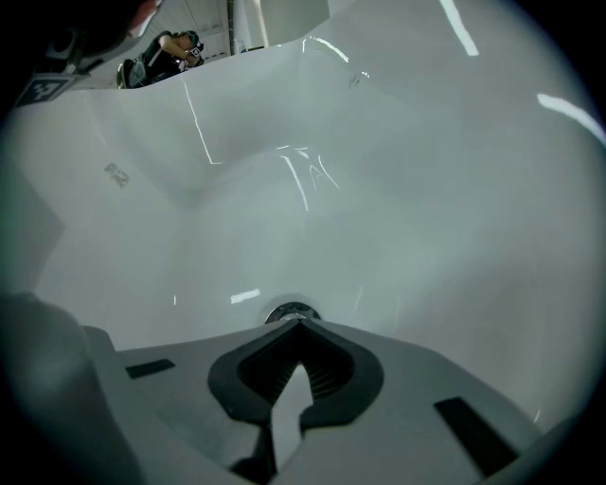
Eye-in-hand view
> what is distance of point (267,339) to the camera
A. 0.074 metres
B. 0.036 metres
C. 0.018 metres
A.
